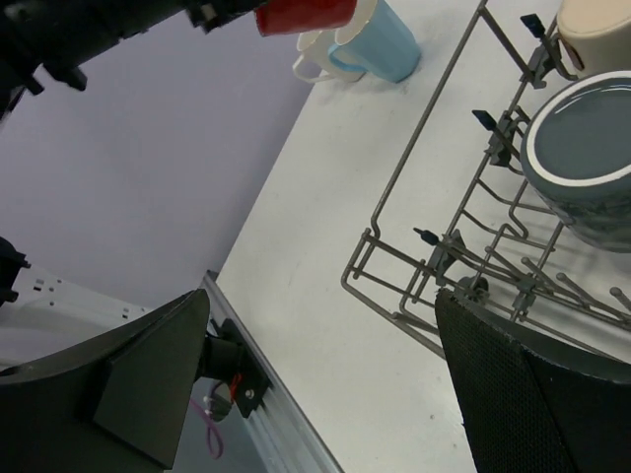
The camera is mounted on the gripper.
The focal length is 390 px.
Q1. To get my fingers lined up with the red cup located at 281,17, which way and how far do I move sideways?
A1. Approximately 1.4 in to the left.

Q2. I want to know how far the red cup located at 281,17 is from the camera.
A2. I'd estimate 13.0 in.

